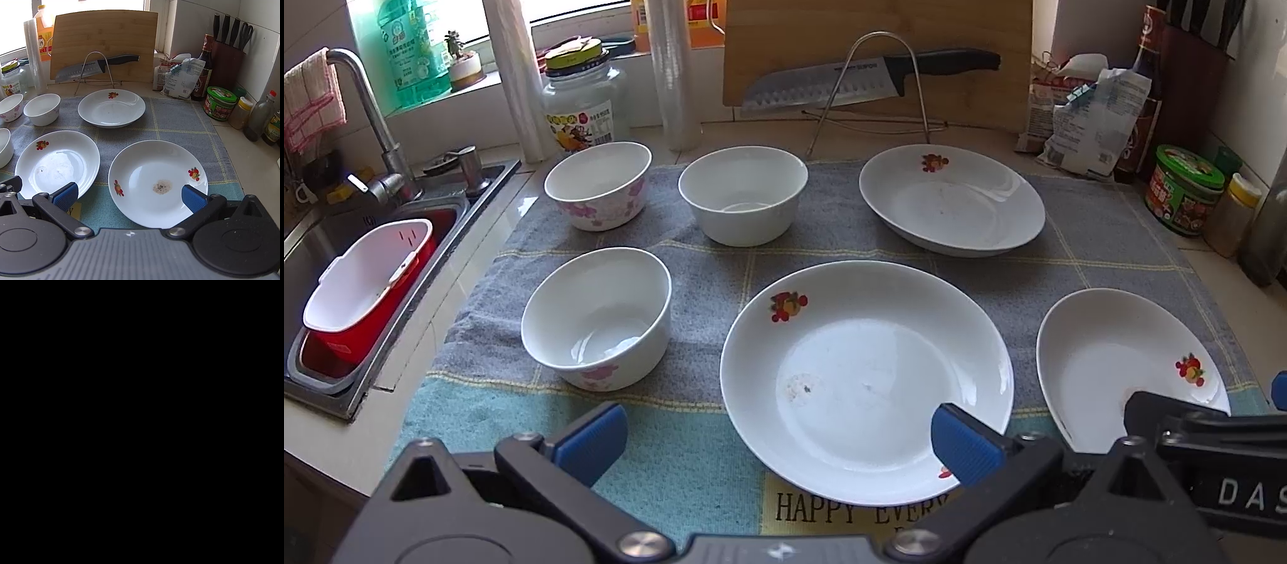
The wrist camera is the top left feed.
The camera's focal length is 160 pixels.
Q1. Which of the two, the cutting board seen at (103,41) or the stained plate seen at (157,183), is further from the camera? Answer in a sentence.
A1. The cutting board is deeper.

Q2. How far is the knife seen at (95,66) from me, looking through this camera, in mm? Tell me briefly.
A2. Approximately 444 millimetres.

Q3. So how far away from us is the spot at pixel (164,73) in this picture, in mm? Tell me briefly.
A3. Estimated at 512 millimetres.

